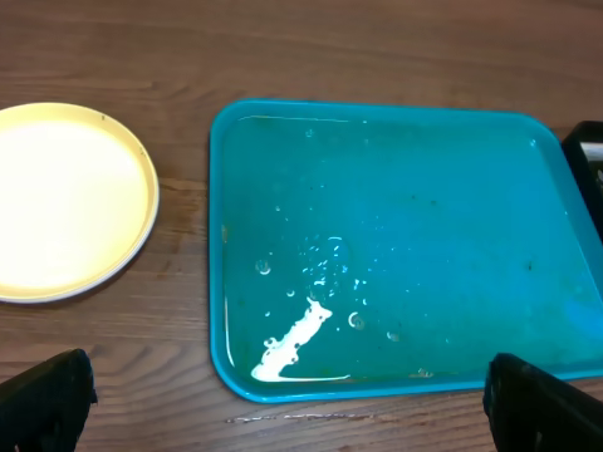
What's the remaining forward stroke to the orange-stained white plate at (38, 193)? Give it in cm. 26.9 centimetres
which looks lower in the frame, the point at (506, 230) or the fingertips the fingertips
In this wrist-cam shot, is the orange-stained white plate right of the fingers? no
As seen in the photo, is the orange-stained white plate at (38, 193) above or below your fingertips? above
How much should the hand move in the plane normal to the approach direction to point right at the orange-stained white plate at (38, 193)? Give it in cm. left 22.6 centimetres, then down 6.2 centimetres
